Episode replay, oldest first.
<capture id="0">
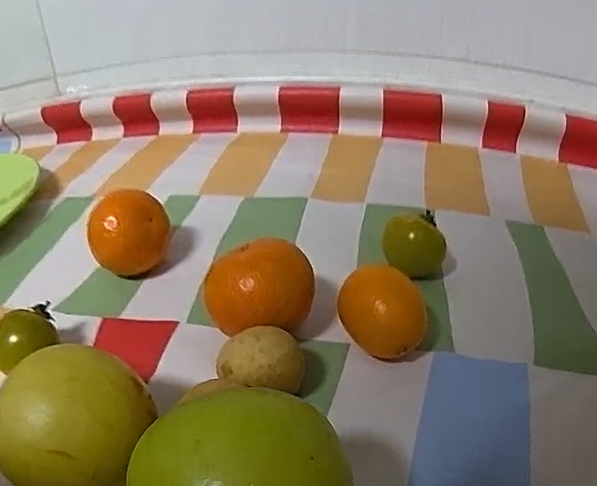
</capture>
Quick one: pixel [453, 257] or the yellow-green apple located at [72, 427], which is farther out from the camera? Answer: pixel [453, 257]
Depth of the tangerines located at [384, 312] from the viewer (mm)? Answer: 178 millimetres
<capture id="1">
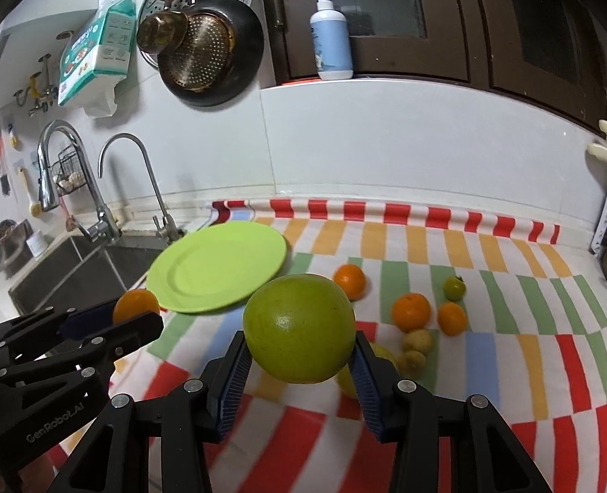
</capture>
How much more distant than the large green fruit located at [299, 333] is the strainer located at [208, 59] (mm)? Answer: 239 millimetres
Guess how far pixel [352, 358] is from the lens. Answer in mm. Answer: 101 millimetres
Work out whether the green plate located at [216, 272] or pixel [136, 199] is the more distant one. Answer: pixel [136, 199]
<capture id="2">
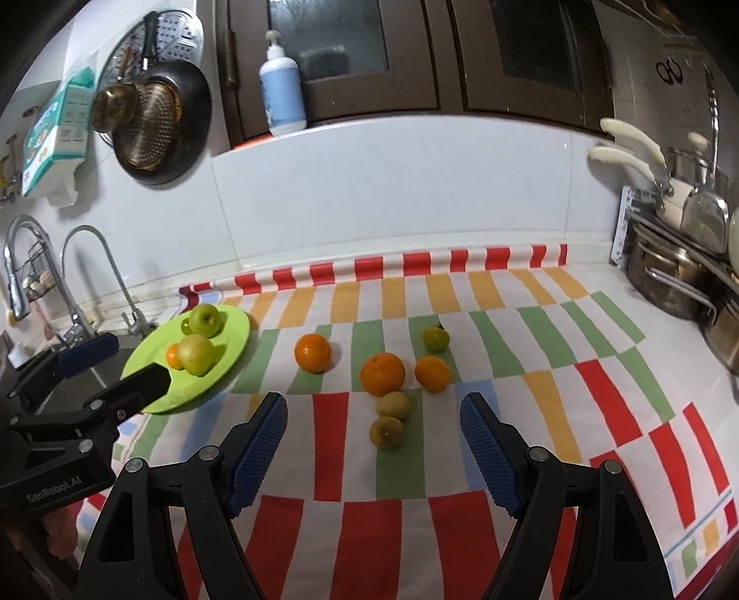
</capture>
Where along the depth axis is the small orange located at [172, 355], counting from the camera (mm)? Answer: 299 millimetres
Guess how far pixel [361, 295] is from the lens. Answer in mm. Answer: 418 millimetres
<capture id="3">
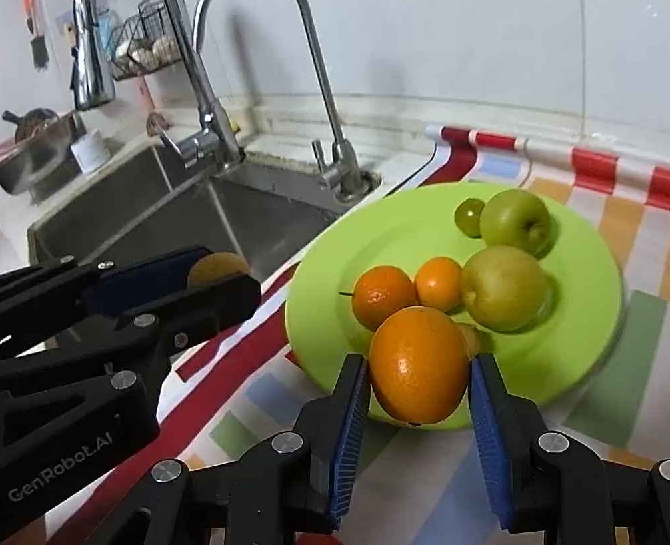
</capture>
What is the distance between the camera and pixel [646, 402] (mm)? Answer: 165 millimetres
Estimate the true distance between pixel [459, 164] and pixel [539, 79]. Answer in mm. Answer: 125 millimetres
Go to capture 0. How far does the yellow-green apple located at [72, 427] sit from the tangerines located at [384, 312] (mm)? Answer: 109 millimetres
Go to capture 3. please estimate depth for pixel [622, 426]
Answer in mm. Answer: 162 millimetres
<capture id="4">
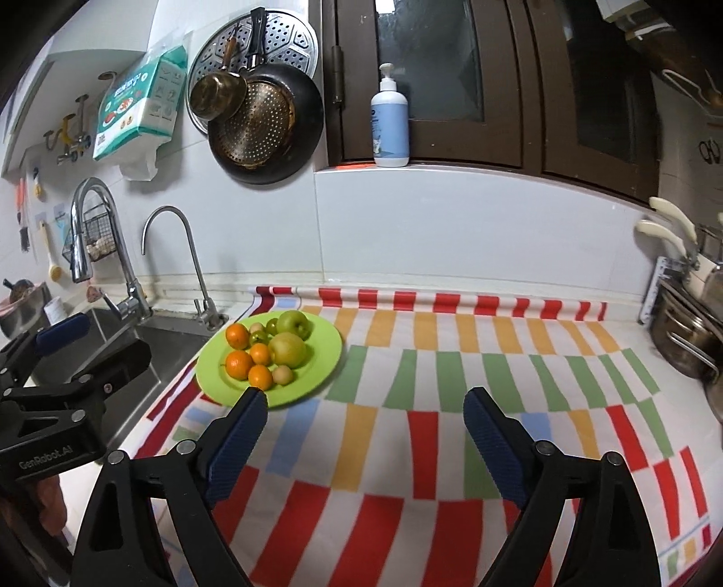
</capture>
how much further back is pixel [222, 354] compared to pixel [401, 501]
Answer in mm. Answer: 181 millimetres
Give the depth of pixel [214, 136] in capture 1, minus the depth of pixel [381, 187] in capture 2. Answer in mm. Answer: 70 millimetres
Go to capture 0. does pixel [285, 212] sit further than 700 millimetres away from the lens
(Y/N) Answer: N
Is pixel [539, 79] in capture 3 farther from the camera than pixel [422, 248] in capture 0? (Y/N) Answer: Y
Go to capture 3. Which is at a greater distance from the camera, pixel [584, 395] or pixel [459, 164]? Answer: pixel [459, 164]
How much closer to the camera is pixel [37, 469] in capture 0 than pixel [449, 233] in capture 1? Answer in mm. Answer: 279 millimetres
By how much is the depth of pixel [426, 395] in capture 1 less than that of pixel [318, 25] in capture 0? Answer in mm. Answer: 308 millimetres
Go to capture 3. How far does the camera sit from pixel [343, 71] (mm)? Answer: 466 millimetres
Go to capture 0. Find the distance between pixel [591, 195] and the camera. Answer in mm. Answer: 316 millimetres
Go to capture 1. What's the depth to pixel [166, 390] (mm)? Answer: 205 millimetres
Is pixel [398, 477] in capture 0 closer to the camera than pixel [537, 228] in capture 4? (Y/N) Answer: Y
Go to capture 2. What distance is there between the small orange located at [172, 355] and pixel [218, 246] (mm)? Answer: 224 millimetres
